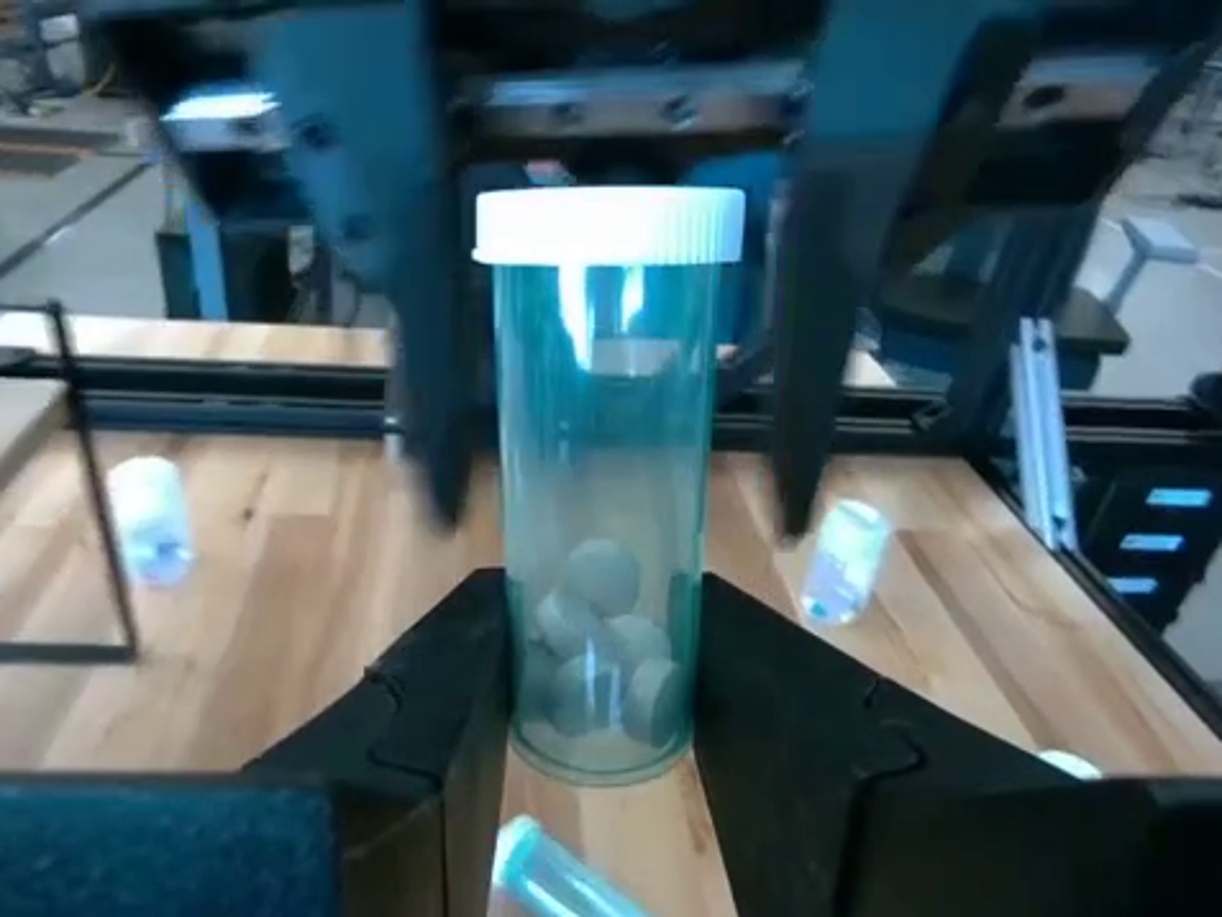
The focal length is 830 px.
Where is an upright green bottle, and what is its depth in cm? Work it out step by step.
Location: (603, 487)
Opposite edges: (609, 188), (609, 782)
Apparent size = 782 - 188 = 594 px
Real size ~ 6.2 cm
Distance from the camera = focal length * real size / apparent size = 830 * 6.2 / 594 = 8.7 cm
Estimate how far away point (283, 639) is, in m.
0.412
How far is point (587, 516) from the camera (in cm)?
8.5
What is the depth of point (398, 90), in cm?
12.9
